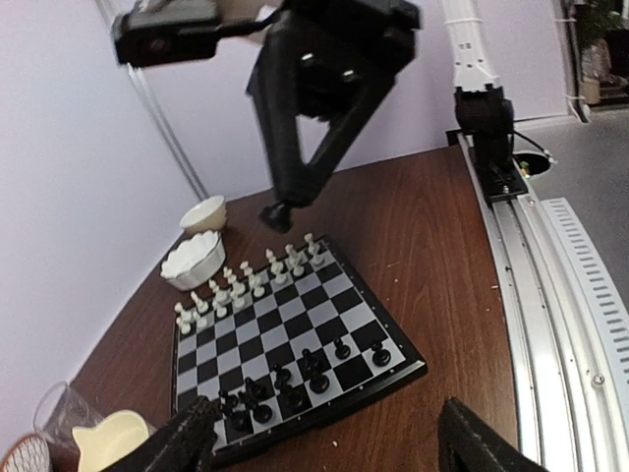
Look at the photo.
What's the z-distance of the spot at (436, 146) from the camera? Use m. It's about 0.71 m away.
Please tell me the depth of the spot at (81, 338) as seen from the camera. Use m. Estimated at 0.54 m.
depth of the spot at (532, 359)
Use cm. Maybe 24 cm.
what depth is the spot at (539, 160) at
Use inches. I'd estimate 19 in.
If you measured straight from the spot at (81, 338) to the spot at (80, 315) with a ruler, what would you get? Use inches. ~2 in
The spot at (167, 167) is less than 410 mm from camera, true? nope
